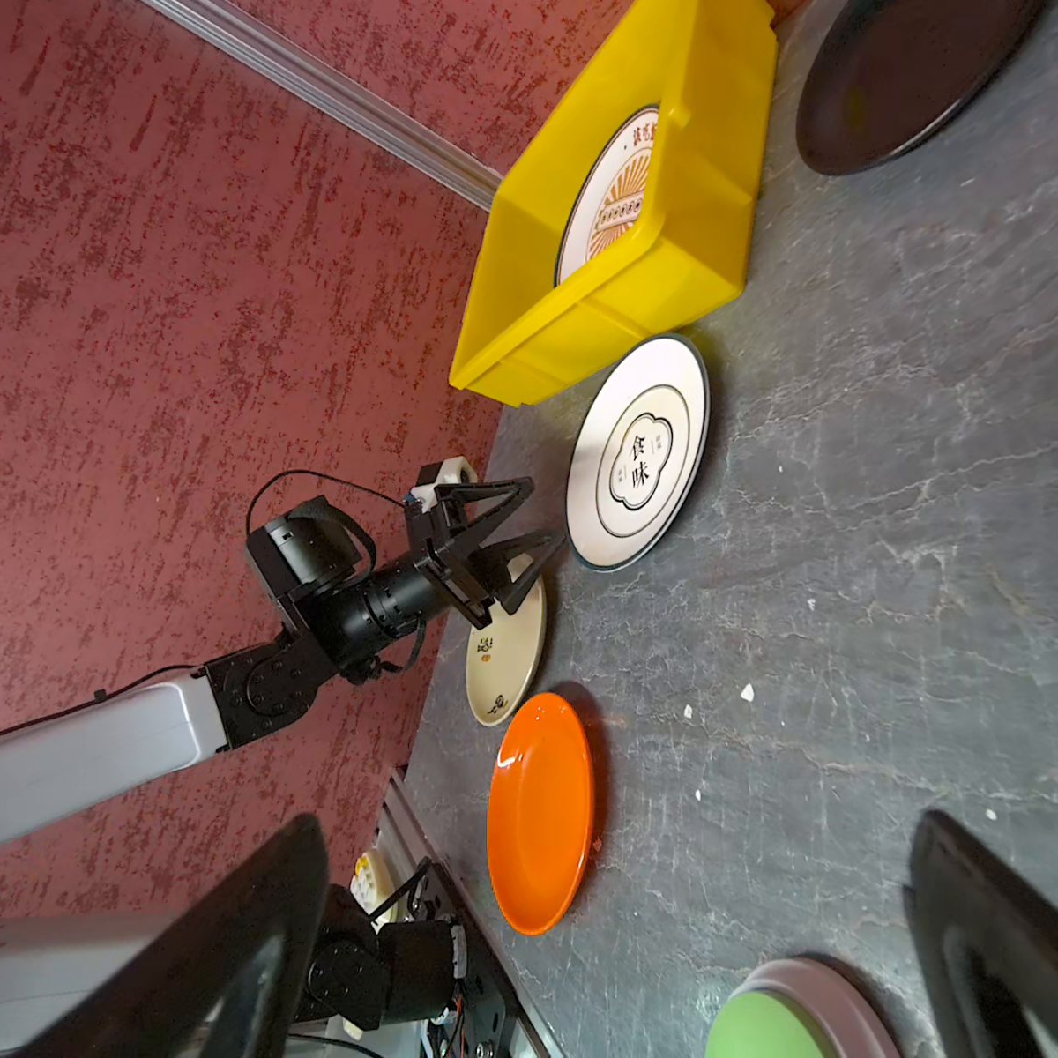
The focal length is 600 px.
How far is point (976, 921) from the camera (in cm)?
7.2
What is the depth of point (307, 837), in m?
0.09
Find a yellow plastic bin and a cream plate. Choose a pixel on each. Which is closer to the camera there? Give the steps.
Yellow plastic bin: at (685, 56), depth ≈ 38.0 cm
Cream plate: at (644, 424), depth ≈ 47.6 cm
Depths: 38.0 < 47.6
Answer: yellow plastic bin
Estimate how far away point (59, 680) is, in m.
0.60
